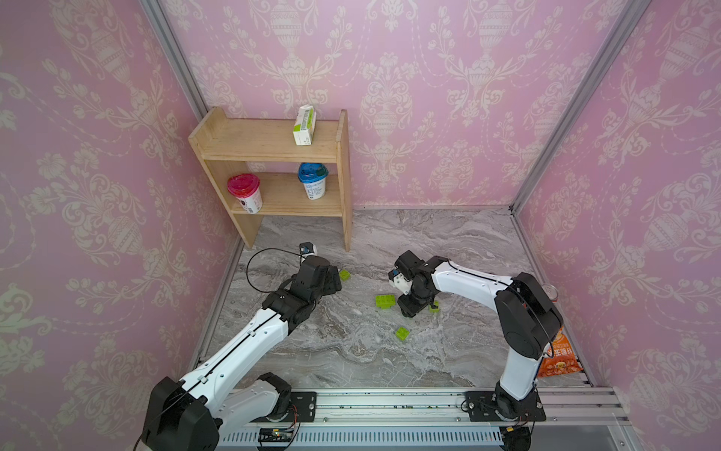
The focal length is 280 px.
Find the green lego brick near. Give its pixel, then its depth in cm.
(402, 333), 86.8 cm
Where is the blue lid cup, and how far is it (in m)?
(313, 180), 0.881 m
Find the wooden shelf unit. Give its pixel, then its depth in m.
(256, 178), 0.875 m
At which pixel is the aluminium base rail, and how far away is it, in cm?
(372, 418), 74.7 cm
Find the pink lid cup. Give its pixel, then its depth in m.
(252, 202), 0.870 m
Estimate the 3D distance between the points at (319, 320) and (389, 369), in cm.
27.0
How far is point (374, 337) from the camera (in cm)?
87.6
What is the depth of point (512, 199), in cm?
123.9
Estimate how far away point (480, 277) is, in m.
0.571
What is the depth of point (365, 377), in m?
0.804
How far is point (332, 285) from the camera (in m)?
0.733
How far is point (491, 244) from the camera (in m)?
1.108
